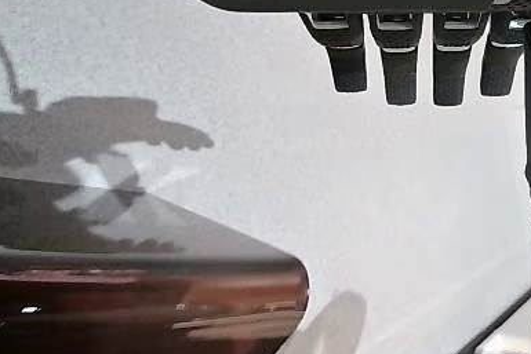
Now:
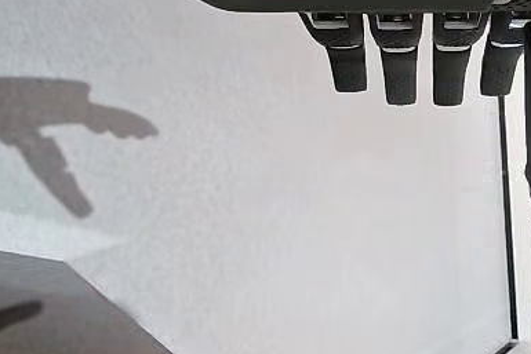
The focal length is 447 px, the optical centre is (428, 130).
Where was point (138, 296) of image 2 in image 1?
[221, 221]
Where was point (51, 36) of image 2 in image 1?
out of view
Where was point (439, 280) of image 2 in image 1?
[498, 193]
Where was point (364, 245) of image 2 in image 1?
[421, 164]
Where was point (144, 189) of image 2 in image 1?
[205, 122]
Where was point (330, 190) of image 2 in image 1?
[380, 113]
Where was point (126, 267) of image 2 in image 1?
[204, 195]
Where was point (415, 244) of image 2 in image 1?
[471, 160]
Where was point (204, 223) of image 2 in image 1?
[267, 151]
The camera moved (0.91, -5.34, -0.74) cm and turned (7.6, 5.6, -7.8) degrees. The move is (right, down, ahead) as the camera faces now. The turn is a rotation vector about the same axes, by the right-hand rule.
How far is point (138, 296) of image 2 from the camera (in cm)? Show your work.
Match in image 1: (221, 221)
Lens distortion: small
Without the rotation = (221, 221) rotated by (-7.6, -5.6, 7.8) degrees = (141, 256)
Shift in y = 256 − 296 = -40 px
Pixels from centre = 256 − 130 = 126 px
Depth = (focal length × move down − pixels from centre × move ahead) ÷ shift = (447 × (-5.34) − 126 × (-0.74)) ÷ (-40) = (-2386.98 − (-93.24)) ÷ (-40) = -2293.74 ÷ (-40) = 57.3 cm
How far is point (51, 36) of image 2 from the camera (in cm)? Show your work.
Match in image 1: out of view, so can't triangulate
Depth ≈ 49.7 cm
